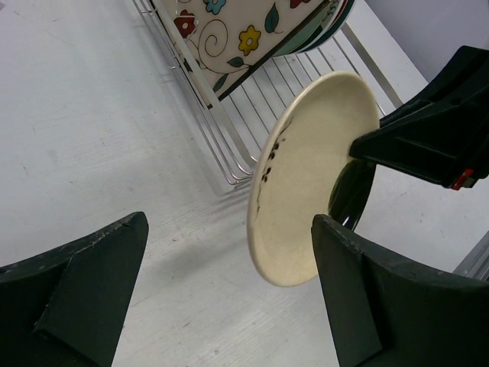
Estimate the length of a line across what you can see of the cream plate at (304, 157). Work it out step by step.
Physical span: about 13.7 cm
Edge pixels: (262, 276), (348, 72)
Apparent span = sqrt((348 - 262)^2 + (276 - 72)^2) = 221 px
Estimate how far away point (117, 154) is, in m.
0.372
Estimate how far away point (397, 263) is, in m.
0.084
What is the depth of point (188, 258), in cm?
35.6
